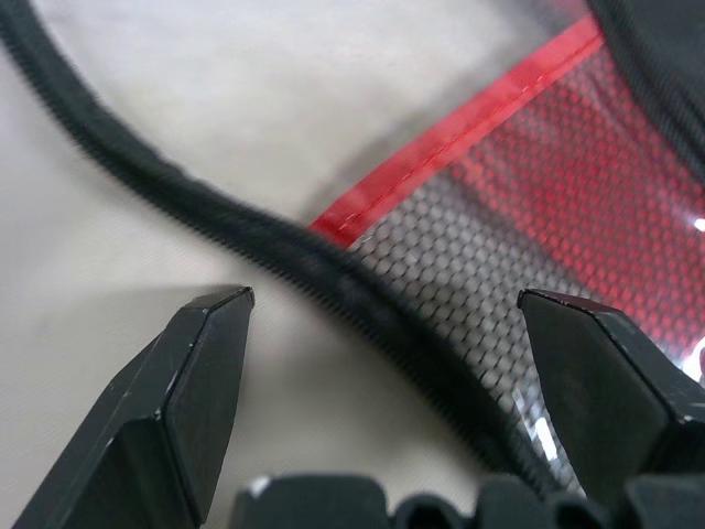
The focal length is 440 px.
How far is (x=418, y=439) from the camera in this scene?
102 mm

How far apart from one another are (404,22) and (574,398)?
0.133m

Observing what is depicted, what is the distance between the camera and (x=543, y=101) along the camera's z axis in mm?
136

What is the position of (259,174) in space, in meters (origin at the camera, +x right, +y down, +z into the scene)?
(-0.025, -0.025, 0.117)

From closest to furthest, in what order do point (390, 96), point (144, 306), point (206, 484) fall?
1. point (206, 484)
2. point (144, 306)
3. point (390, 96)

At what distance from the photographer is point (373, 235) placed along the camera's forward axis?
0.360 ft

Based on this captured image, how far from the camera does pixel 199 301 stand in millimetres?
86

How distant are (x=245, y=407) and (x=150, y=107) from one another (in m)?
0.083

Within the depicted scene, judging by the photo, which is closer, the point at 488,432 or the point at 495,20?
the point at 488,432

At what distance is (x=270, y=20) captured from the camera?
138mm

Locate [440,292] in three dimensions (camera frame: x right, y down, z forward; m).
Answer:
(0.022, 0.007, 0.109)

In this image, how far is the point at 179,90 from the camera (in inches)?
4.75

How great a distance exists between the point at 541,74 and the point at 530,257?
0.063 metres

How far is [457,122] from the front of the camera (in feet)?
0.413

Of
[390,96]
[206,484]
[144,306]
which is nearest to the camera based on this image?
[206,484]

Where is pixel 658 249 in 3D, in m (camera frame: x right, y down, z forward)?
(0.091, -0.005, 0.128)

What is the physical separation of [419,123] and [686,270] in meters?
0.091

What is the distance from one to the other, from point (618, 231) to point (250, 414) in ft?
0.379

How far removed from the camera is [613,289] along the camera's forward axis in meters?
0.123

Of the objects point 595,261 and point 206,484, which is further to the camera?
point 595,261

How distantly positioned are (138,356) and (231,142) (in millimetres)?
70

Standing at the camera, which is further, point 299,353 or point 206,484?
point 299,353

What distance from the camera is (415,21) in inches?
5.97
